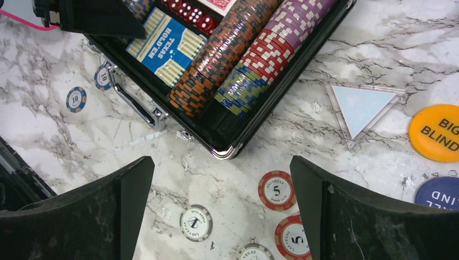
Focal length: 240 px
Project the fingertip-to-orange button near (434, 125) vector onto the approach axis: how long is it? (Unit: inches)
About 1.9 in, forward only.

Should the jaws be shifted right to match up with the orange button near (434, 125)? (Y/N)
Y.

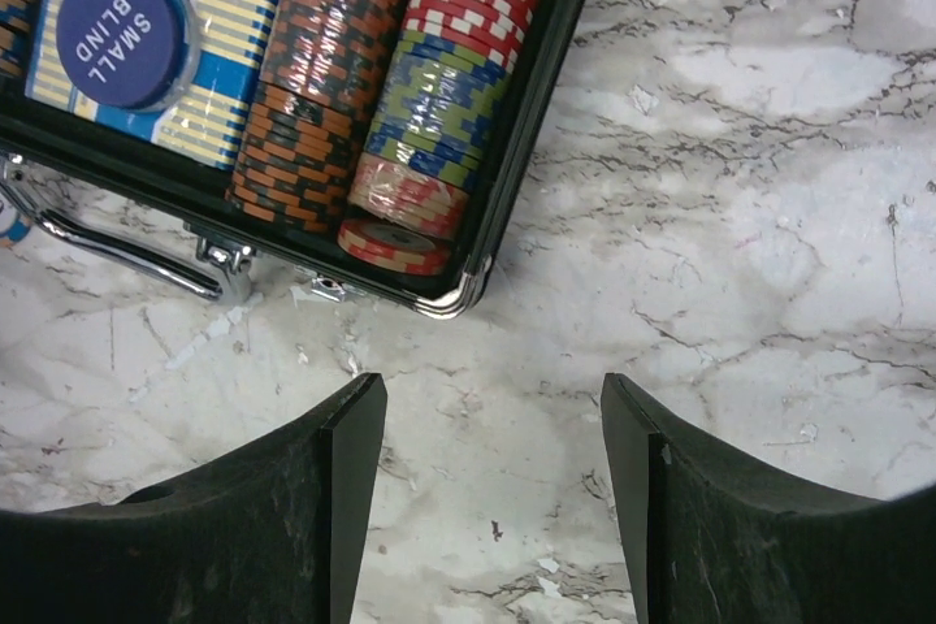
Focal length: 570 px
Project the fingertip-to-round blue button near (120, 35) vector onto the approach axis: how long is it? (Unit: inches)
About 4.8 in, forward only.

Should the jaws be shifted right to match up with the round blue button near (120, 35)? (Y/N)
N.

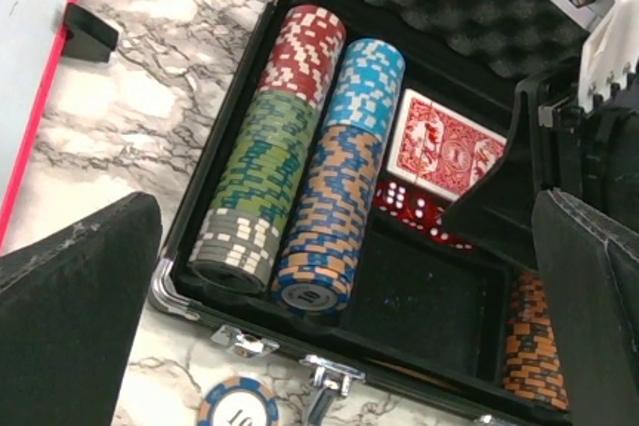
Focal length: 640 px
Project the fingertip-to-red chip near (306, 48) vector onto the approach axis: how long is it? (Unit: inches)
About 7.6 in, forward only.

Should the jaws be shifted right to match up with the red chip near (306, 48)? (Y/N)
N.

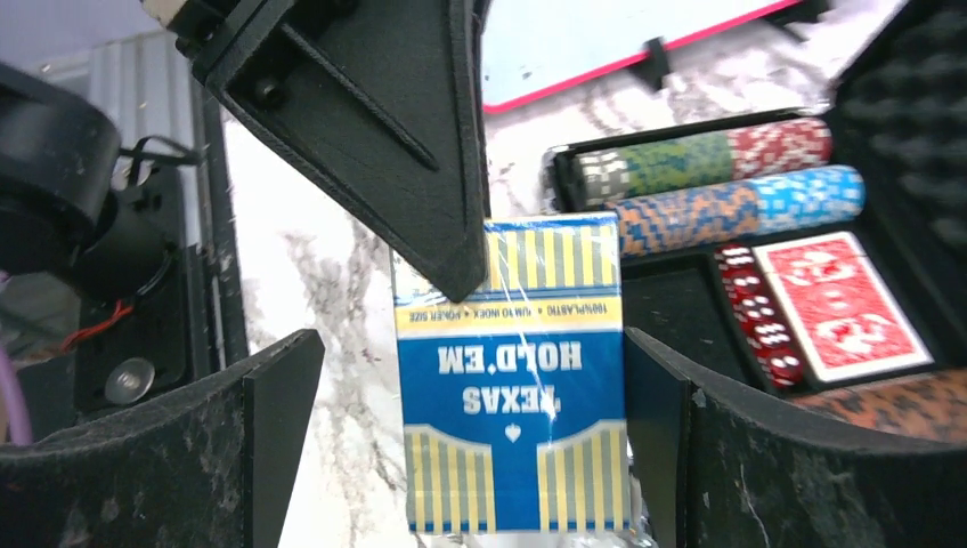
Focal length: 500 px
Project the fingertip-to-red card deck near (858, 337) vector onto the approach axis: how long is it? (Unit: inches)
About 2.9 in, forward only.

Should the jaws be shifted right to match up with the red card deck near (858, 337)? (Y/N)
Y.

